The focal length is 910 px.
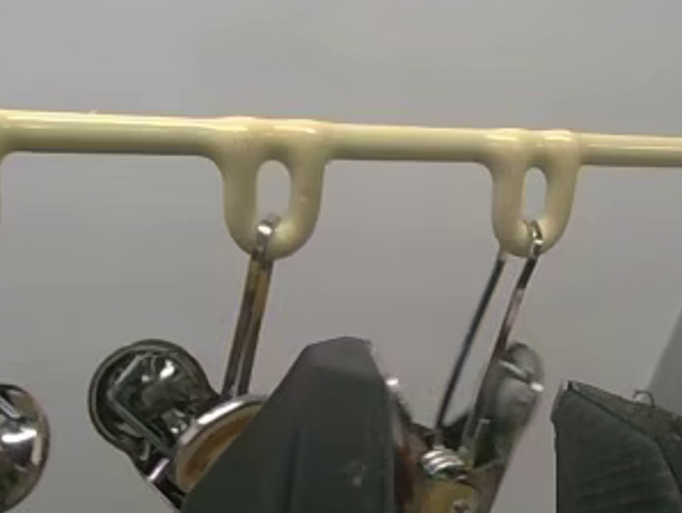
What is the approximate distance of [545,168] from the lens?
0.148 meters

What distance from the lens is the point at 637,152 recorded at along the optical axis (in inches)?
6.31

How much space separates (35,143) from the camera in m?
0.124

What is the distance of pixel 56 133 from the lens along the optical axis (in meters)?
0.125

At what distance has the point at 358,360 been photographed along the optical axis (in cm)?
9.4

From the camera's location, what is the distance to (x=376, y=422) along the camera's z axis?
0.258 feet

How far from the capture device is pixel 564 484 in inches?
3.76

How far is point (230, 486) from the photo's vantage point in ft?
0.239

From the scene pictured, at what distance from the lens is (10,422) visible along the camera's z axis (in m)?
0.119
